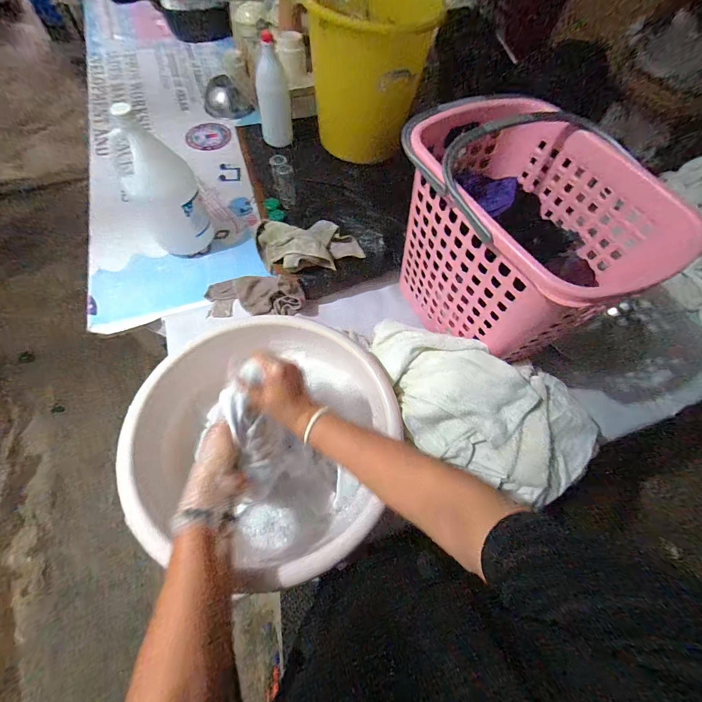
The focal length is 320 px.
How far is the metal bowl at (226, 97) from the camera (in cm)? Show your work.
Edges: (204, 106), (253, 106)
True size ≈ 17.9 cm
Size in pixels = 253 − 204 = 49 px
Depth = focal length × true size / size in pixels = 320 × 17.9 / 49 = 116.9 cm
